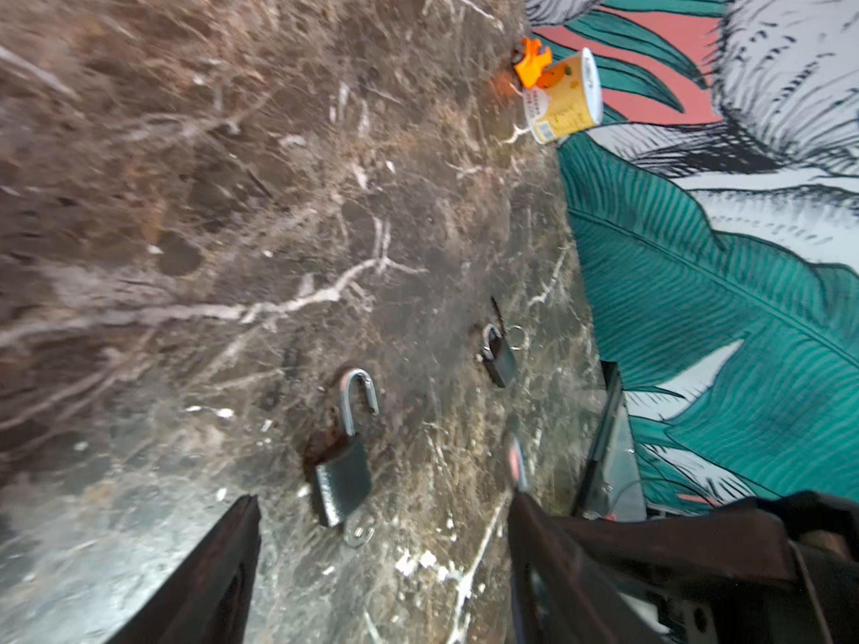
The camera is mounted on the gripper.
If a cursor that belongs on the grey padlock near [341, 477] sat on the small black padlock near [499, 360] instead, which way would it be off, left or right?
right
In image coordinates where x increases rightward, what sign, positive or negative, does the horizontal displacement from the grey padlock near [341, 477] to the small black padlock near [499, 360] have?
positive
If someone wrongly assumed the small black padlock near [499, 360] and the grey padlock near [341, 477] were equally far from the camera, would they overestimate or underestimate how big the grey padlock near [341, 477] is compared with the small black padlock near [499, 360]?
overestimate
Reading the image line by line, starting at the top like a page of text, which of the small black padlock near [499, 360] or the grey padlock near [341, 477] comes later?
the grey padlock
